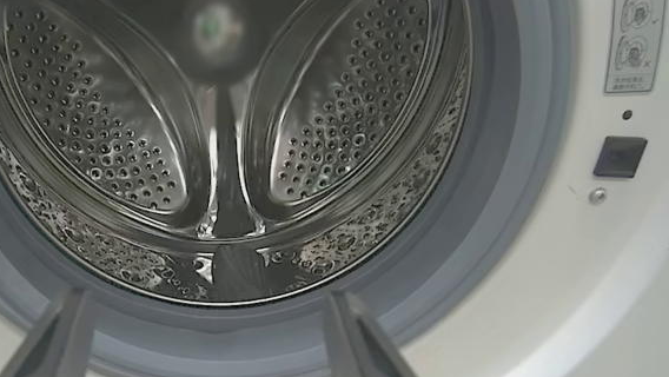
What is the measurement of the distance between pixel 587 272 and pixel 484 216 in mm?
67

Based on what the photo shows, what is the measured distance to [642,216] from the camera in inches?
12.94

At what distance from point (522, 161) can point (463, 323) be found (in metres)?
0.10

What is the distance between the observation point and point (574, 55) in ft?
0.98

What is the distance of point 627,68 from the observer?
303mm

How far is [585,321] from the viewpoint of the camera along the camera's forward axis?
345 mm

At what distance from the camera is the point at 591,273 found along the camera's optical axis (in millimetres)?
339

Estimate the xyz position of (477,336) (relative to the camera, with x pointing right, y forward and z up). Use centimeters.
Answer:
(8.2, 35.3, -8.8)

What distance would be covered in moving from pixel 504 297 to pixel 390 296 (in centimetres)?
6.3

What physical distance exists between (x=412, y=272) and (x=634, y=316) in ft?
0.40

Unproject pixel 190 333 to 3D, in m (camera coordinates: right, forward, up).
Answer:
(-0.089, 0.346, -0.092)

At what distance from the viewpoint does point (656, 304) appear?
0.34 meters

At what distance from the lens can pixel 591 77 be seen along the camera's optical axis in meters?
0.30

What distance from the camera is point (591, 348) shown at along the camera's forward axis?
13.89 inches

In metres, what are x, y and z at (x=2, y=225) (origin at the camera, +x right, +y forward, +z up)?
(-0.185, 0.297, -0.020)

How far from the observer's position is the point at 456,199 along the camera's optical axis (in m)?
0.33
